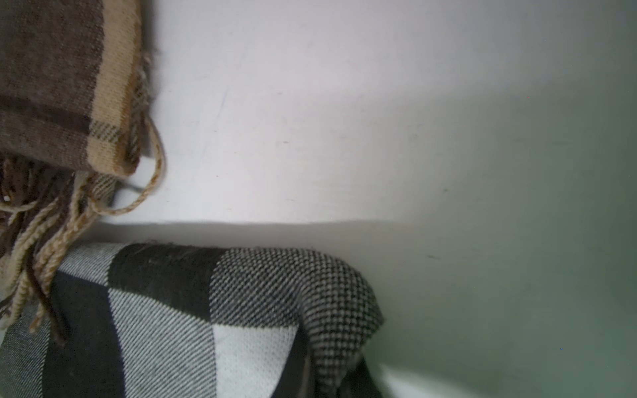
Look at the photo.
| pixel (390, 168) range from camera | 8.0 centimeters. |
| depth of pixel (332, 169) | 8.7 centimeters. |
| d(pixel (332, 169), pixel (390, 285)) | 4.7 centimeters. |
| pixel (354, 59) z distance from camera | 8.0 centimeters. |
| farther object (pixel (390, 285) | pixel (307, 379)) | Pixel (390, 285). |
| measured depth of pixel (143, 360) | 11.3 centimeters. |
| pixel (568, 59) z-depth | 6.1 centimeters. |
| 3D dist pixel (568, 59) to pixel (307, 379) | 11.1 centimeters. |
